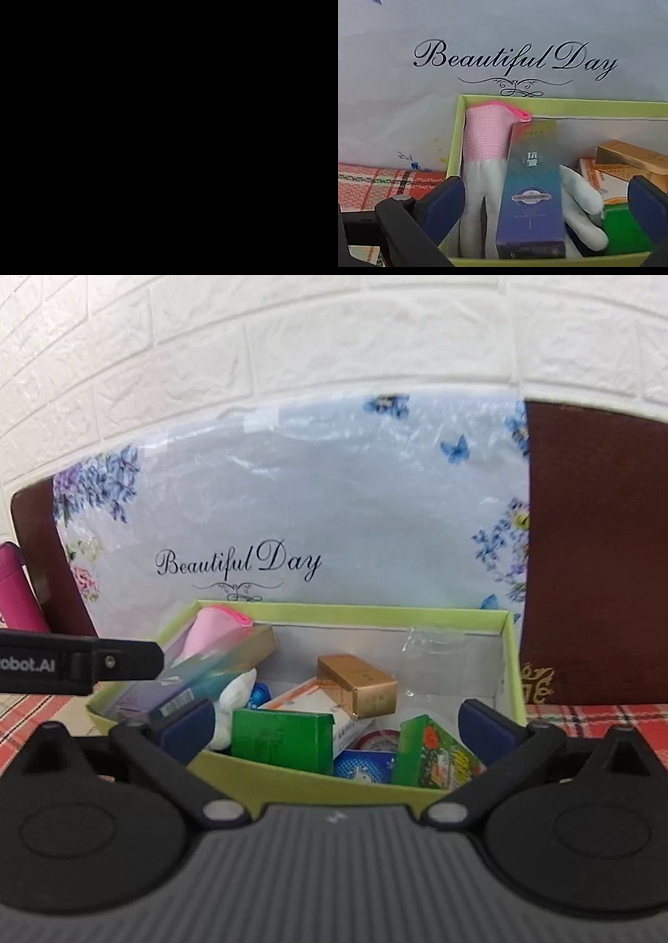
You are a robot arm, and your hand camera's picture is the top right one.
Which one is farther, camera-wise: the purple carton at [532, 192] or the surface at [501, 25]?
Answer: The surface at [501, 25].
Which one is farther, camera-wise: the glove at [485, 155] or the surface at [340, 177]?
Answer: The surface at [340, 177].
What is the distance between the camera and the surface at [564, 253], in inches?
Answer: 7.6 inches.
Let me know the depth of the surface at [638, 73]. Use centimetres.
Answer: 29.2 centimetres.
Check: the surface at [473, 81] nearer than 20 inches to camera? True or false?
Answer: True.
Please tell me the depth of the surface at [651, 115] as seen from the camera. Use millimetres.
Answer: 314 millimetres.
